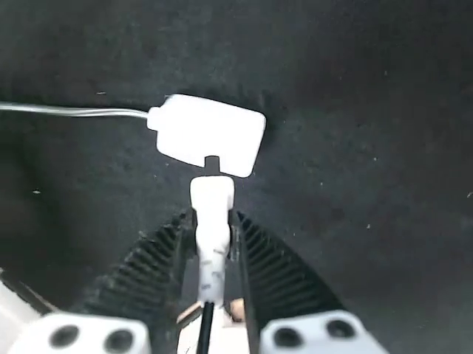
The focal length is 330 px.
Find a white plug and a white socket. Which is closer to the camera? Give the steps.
White plug: pixel (212, 195), depth ≈ 12.5 cm
White socket: pixel (208, 136), depth ≈ 16.1 cm
Comparison: 12.5 < 16.1
Closer: white plug
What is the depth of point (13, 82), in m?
0.170
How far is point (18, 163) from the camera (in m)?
0.197
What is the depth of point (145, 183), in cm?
20.1
